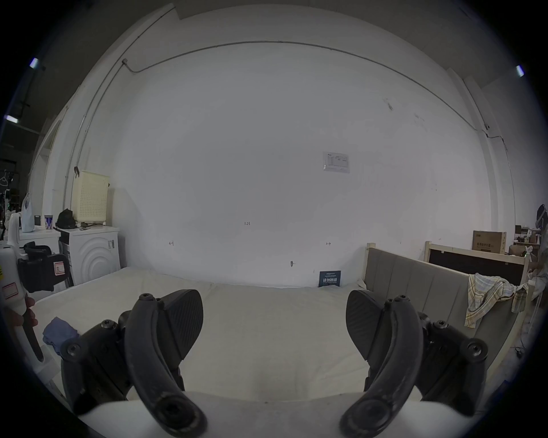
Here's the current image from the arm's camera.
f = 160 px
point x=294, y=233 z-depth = 117.4 cm.
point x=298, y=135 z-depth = 118.1 cm.
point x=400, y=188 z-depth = 118.7 cm.
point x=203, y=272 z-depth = 115.7 cm.
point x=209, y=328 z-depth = 56.9 cm.
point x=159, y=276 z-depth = 101.3 cm.
